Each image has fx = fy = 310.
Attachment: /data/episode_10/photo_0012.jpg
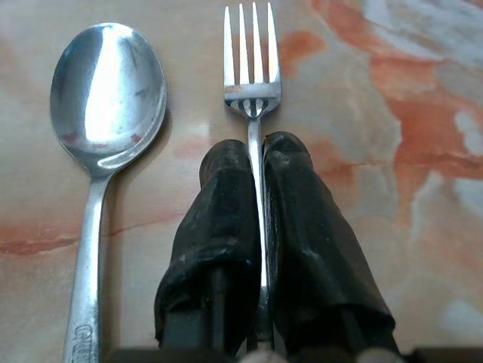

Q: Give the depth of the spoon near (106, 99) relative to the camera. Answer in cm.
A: 11.0 centimeters.
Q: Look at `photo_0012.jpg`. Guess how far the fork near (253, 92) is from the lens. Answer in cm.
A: 11.6 centimeters.
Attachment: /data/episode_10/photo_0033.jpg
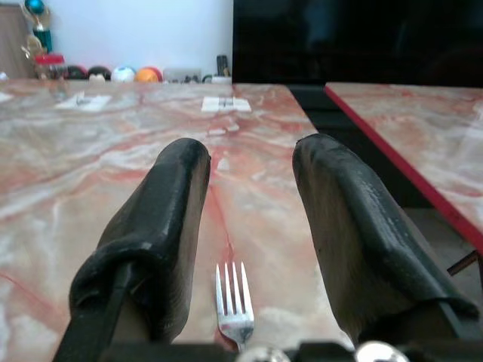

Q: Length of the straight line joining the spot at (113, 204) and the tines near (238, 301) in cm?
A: 17.6 centimeters.
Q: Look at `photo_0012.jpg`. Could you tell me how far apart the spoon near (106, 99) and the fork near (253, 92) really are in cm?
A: 5.4 centimeters.
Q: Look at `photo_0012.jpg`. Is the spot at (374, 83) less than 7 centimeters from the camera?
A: No.
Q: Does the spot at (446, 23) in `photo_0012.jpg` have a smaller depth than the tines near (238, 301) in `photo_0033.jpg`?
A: Yes.
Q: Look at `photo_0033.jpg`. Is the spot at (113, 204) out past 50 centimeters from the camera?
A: No.
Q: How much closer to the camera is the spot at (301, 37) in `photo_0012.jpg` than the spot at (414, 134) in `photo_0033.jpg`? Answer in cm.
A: 36.5 centimeters.
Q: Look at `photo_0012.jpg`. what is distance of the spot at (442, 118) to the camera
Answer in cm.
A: 12.3 centimeters.
